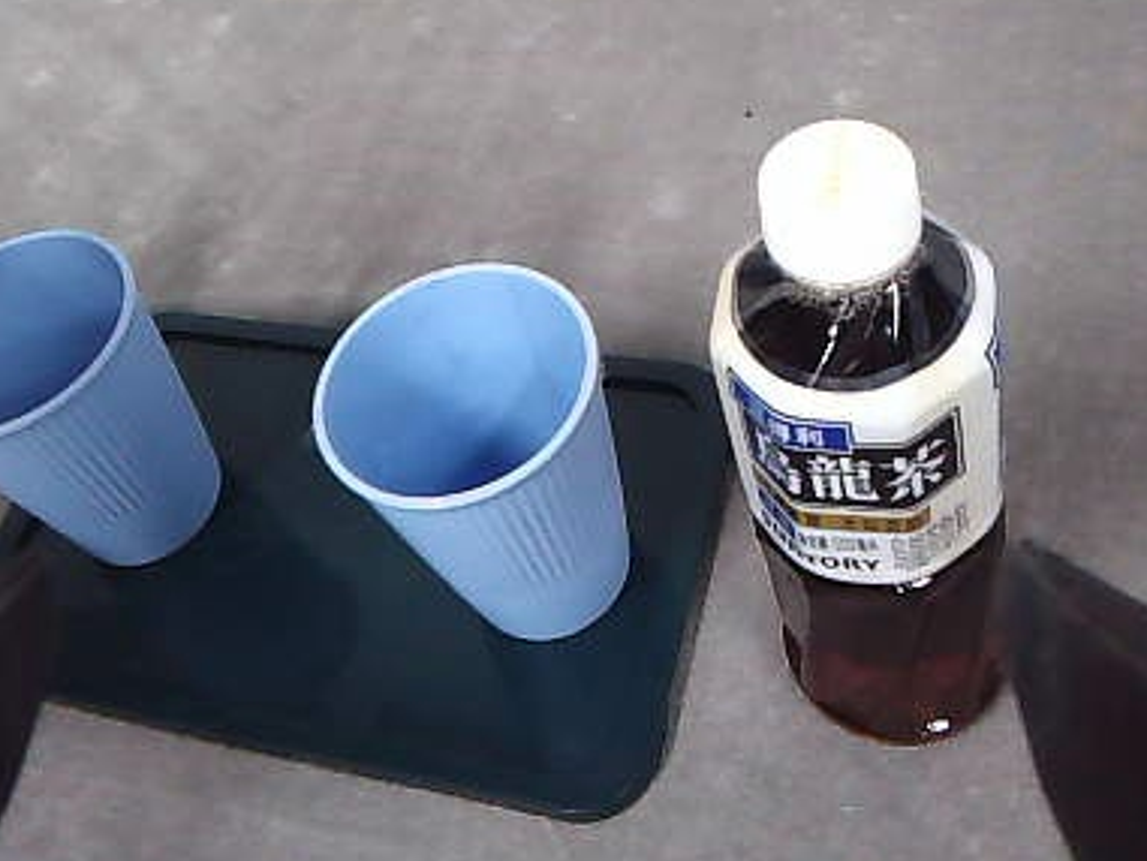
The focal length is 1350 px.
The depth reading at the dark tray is 45.2 cm.
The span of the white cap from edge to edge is 3.0 cm.
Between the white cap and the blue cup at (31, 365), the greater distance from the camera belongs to the blue cup.
